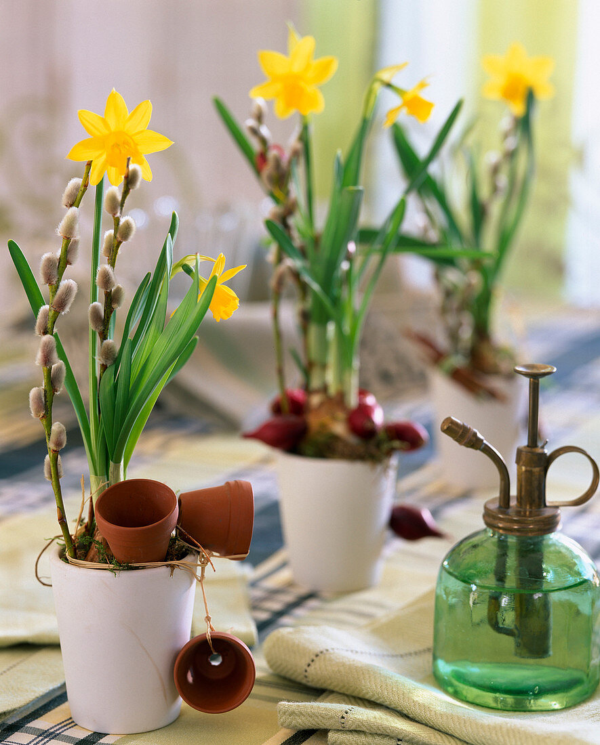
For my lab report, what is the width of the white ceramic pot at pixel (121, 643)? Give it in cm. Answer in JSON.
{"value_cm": 8.4}
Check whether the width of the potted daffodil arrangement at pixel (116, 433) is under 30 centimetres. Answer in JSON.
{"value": true}
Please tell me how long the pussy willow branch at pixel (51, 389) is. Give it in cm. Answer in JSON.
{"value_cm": 20.3}
